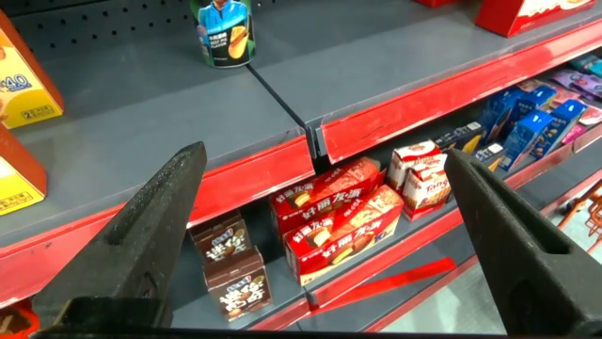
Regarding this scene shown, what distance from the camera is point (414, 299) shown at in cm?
100.1

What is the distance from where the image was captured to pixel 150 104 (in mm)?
339

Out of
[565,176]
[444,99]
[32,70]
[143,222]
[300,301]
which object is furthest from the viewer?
[565,176]

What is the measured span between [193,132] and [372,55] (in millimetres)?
239

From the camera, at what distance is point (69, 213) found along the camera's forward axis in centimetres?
23.8

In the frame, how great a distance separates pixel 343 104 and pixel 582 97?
0.89m

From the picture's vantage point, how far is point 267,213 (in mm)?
717

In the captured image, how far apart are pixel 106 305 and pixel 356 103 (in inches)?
11.53

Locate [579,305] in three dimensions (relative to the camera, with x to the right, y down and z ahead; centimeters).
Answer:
(5.9, 2.8, 6.6)

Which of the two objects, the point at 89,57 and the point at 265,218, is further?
the point at 265,218

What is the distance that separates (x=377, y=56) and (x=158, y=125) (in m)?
0.27

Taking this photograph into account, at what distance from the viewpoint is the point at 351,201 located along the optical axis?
2.020 feet

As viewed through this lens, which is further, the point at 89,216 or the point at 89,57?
the point at 89,57

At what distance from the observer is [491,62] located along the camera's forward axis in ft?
1.29

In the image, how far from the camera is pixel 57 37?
39.8cm

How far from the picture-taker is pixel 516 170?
0.81 metres

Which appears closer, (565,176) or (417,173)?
(417,173)

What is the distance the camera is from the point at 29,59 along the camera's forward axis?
0.29 meters

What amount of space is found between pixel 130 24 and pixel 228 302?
440 mm

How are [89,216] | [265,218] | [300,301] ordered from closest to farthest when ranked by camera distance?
1. [89,216]
2. [300,301]
3. [265,218]

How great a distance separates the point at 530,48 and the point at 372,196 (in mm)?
334

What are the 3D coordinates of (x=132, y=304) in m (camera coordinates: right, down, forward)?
(-0.037, 0.029, 0.069)

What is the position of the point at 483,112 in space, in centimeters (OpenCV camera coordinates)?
(50.1, -16.6, 84.6)
